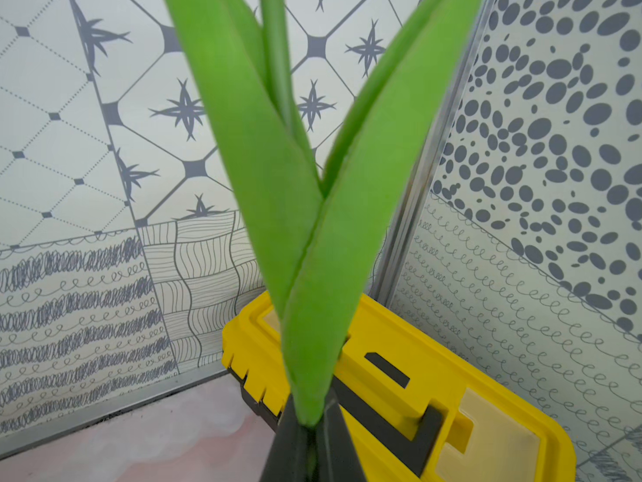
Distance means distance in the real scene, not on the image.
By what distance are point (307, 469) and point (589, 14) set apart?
401 mm

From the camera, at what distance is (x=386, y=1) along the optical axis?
31.8 centimetres

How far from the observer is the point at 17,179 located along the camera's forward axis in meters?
0.245

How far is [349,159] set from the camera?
0.221 ft

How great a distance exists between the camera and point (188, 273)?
0.380 m

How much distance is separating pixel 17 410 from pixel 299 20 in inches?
22.20

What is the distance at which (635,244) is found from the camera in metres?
0.275

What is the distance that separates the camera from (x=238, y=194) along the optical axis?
7.4 centimetres

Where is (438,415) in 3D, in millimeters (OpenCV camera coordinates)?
(113, 157, 291)

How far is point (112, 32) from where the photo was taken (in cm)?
22.5

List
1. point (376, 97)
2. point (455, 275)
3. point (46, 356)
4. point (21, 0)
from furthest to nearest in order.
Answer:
point (455, 275), point (46, 356), point (21, 0), point (376, 97)

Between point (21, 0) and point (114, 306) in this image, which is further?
point (114, 306)

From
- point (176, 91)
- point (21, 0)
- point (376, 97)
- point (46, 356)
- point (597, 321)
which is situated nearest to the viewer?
point (376, 97)

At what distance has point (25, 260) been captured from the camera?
280mm

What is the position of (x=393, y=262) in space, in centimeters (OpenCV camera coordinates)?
(13.4, 3.7, 55.8)

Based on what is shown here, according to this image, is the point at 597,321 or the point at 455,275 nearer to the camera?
the point at 597,321

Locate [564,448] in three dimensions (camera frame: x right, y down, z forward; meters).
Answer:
(0.222, 0.176, 0.280)

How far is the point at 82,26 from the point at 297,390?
295 millimetres

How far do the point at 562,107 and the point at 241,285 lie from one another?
0.430m

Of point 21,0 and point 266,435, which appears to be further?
point 266,435

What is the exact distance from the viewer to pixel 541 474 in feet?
0.863

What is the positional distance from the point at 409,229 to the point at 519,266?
0.178 m

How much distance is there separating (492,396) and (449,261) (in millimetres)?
200
